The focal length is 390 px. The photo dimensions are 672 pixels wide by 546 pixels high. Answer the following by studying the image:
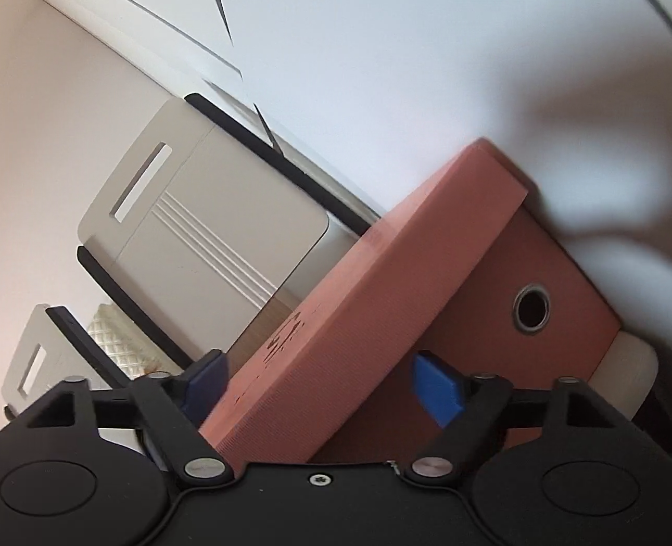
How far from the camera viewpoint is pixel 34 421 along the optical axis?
0.061 meters

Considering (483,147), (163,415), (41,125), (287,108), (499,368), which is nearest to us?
(163,415)

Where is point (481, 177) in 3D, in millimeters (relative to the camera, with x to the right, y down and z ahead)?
(58, -37, 143)

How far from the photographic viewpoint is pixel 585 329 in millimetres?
173

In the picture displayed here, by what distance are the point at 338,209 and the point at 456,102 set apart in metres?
0.364

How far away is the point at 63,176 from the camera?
1.282 meters

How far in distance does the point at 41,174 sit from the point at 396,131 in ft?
5.568

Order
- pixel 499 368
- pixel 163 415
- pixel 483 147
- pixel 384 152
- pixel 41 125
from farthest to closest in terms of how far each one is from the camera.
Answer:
pixel 41 125
pixel 384 152
pixel 499 368
pixel 483 147
pixel 163 415

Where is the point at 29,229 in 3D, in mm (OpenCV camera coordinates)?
(-1326, -180, 1286)

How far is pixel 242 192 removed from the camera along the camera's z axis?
0.513 m

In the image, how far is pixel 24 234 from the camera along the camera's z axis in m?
1.285

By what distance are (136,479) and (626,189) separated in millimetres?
150

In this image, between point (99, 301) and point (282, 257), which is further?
point (99, 301)

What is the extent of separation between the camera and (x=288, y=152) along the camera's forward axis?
19.95 inches

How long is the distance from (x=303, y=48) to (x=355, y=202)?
0.314m

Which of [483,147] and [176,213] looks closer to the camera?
[483,147]

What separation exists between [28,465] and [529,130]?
0.539ft

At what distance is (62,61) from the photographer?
3.917 ft

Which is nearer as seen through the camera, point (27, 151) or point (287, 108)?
point (287, 108)

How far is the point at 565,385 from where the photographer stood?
0.081 meters

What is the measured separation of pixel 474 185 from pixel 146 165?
0.531 m

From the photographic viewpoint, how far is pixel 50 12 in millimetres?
1111

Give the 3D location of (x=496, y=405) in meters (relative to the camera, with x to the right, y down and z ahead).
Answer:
(0.037, 0.030, 0.079)
